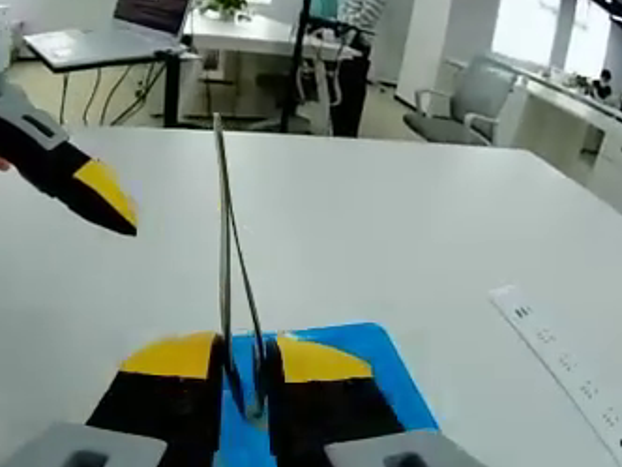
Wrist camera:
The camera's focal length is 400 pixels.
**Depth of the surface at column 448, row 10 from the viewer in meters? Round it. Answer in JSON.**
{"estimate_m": 3.4}

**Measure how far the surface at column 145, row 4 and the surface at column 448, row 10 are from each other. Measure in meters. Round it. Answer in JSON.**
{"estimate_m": 3.7}

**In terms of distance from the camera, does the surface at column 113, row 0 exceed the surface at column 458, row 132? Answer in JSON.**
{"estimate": true}

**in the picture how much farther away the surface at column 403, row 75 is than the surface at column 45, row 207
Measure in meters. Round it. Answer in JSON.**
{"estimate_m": 3.9}

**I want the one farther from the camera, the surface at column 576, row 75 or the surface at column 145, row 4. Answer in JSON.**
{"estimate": "surface at column 576, row 75"}

